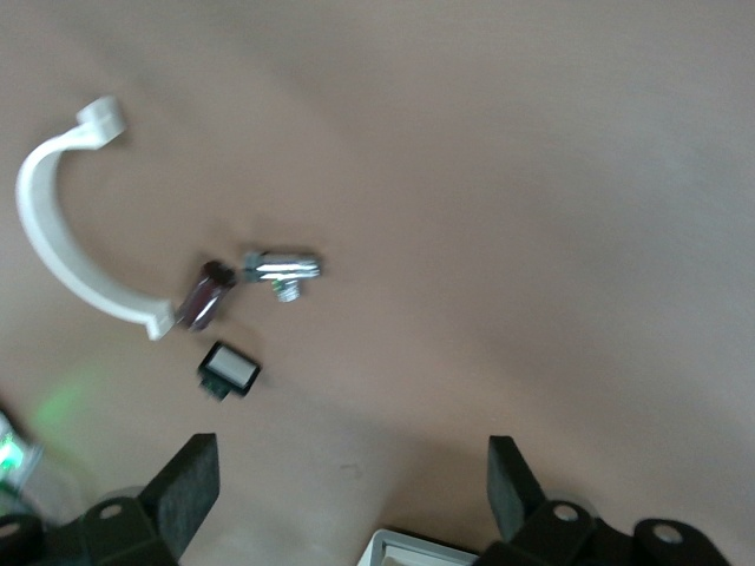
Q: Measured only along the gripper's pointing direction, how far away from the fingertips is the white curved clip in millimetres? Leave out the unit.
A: 158
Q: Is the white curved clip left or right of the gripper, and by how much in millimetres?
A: left 181
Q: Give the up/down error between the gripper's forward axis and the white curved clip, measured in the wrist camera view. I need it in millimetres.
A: up 161
